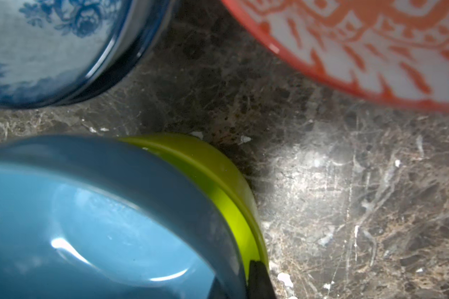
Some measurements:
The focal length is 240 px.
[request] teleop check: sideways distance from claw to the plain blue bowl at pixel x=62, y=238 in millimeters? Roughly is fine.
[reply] Left: 78 millimeters.
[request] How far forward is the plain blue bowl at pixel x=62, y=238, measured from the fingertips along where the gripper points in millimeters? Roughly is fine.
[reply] Approximately 12 millimeters.
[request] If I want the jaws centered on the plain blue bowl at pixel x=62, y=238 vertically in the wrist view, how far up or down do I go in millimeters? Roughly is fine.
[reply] Up: 2 millimeters.
